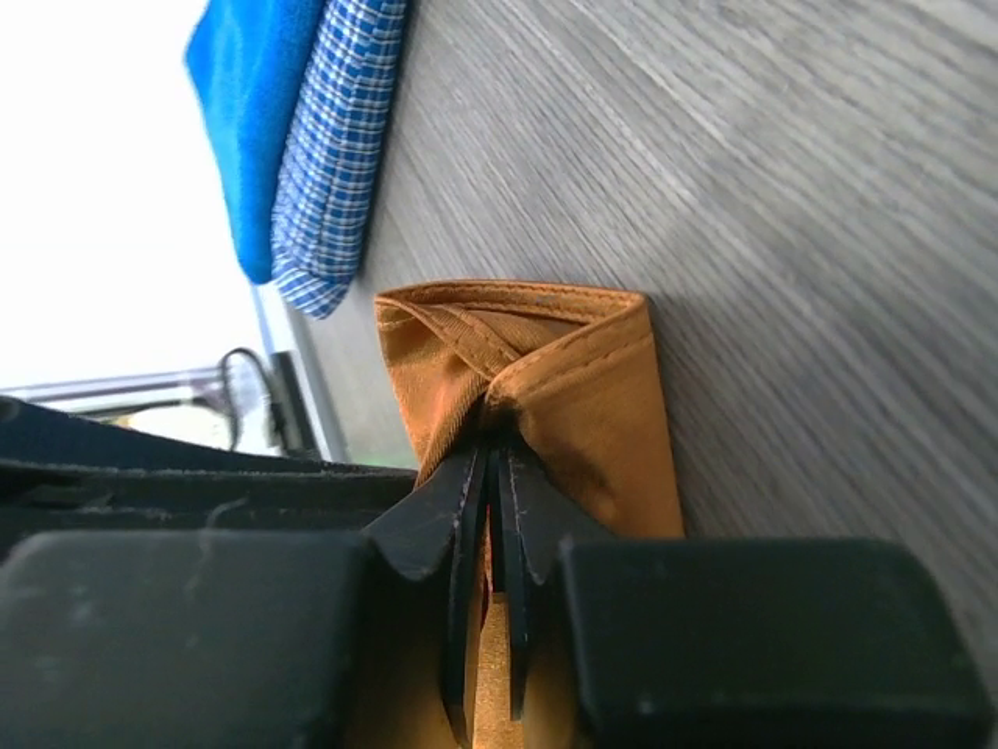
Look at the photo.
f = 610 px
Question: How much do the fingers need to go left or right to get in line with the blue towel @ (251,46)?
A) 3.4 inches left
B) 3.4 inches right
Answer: A)

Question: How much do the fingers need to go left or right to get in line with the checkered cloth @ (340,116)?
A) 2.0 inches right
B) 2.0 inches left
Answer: B)

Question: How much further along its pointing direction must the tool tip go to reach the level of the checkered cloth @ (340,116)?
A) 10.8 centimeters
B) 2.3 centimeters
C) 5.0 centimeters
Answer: A)

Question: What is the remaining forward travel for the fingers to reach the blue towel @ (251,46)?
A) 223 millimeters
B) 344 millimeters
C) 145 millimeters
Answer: C)

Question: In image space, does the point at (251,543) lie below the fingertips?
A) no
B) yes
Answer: B)

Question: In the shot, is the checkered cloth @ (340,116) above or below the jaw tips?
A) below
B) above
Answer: B)

